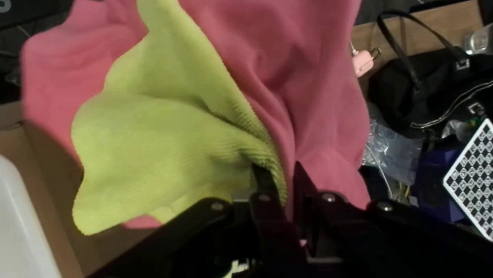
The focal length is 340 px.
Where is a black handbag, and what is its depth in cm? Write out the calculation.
Location: (436, 86)
Endpoints: (410, 137), (451, 44)
Apparent size = √((451 − 410)² + (137 − 44)²) = 102 px
Real size ≈ 25.6 cm
Depth = focal length × real size ÷ apparent size = 340 × 25.6 ÷ 102 = 85.3 cm
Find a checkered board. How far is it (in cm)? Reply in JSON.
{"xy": [477, 176], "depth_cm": 80.8}
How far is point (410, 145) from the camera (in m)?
0.767
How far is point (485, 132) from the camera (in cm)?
80.5
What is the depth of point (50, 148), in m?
0.402
